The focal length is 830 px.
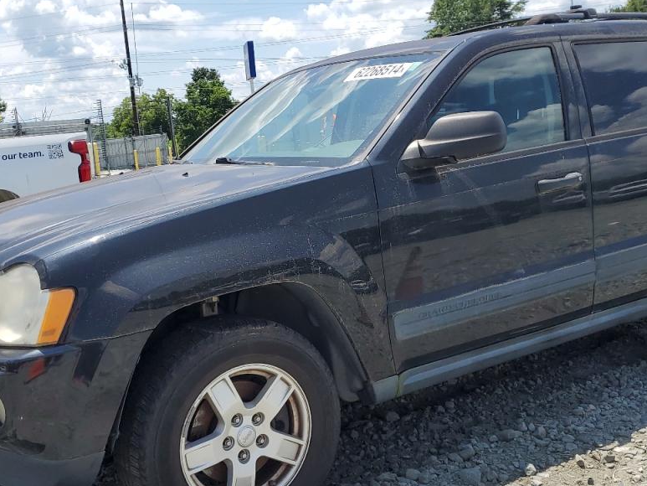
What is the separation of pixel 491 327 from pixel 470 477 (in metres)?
0.67

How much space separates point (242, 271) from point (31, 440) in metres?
0.90

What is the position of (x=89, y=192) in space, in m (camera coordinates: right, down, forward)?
(-1.02, -0.22, 3.64)

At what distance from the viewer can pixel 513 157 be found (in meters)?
3.82

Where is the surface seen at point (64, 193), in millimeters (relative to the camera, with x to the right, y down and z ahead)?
(-1142, -214, 3690)

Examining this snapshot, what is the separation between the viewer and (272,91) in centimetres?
469

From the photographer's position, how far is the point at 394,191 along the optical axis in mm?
3403

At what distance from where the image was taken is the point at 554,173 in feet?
12.9

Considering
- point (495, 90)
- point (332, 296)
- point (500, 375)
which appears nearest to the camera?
point (332, 296)

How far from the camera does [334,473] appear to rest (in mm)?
3693

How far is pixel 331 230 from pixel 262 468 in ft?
3.12

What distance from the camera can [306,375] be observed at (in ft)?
10.2

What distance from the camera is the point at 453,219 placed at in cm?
355

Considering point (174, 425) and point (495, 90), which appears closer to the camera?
point (174, 425)

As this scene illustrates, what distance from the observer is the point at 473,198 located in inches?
142

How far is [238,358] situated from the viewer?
9.64 ft

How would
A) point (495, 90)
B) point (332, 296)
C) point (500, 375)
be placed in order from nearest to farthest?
point (332, 296) < point (495, 90) < point (500, 375)

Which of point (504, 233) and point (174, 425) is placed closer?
point (174, 425)

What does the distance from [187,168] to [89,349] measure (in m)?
1.56

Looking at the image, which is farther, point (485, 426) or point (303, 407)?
point (485, 426)

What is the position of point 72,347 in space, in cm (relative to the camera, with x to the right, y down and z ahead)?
(-81, 34, 268)

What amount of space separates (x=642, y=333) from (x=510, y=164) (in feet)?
7.64

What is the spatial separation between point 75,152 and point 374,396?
6107 millimetres
